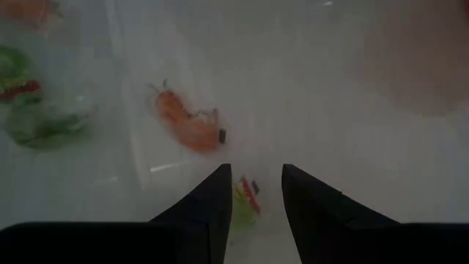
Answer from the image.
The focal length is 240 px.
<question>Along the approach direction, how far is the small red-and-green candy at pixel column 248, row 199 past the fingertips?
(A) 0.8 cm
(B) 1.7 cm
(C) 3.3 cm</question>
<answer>(C) 3.3 cm</answer>
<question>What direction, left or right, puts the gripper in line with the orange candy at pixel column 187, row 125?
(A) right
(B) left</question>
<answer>(B) left</answer>
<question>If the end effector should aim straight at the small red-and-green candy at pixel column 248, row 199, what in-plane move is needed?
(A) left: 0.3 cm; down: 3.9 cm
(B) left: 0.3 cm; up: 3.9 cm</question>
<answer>(A) left: 0.3 cm; down: 3.9 cm</answer>
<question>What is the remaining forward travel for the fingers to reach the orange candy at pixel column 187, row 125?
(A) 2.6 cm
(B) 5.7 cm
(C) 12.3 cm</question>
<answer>(B) 5.7 cm</answer>
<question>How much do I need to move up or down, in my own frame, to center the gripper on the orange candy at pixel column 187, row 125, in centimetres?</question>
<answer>up: 0.4 cm</answer>
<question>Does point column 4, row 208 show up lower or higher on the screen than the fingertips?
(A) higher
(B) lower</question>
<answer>(B) lower</answer>
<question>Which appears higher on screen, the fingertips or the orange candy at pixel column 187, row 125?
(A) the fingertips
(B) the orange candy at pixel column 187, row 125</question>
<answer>(B) the orange candy at pixel column 187, row 125</answer>
